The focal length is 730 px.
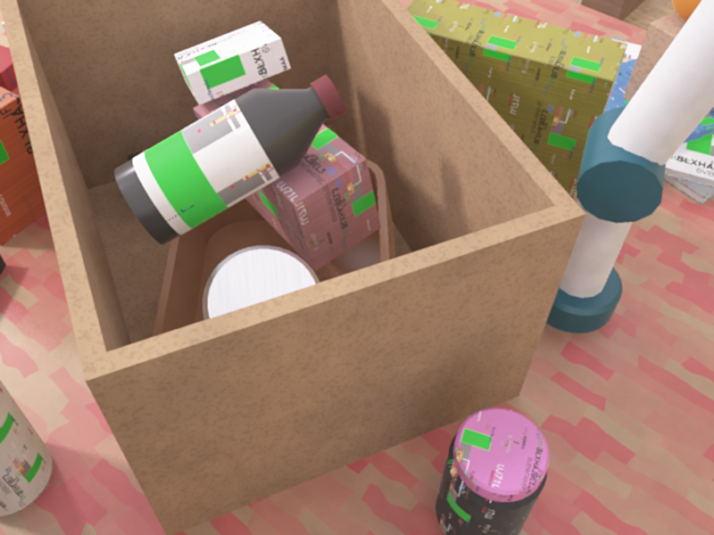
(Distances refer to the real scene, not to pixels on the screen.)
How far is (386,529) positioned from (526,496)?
0.129m

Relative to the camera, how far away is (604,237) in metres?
0.575

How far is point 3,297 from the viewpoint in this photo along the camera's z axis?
2.198ft

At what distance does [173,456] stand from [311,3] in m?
0.460

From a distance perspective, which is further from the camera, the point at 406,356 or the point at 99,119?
the point at 99,119

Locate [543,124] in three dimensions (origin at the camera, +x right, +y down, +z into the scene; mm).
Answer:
(173, -133, 675)

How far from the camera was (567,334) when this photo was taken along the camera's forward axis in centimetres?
65.2

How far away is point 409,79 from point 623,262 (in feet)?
0.942

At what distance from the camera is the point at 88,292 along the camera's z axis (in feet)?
1.308

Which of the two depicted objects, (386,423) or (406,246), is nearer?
(386,423)

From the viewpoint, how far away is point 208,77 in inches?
23.42

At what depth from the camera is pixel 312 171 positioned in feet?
1.769

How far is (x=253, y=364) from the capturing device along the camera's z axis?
41.3cm

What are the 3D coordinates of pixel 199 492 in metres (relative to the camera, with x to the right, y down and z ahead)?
(-0.109, 0.155, 0.501)

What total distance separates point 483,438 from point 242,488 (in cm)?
18.0

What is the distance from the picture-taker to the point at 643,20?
2.630 m

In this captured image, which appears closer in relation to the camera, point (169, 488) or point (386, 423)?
point (169, 488)
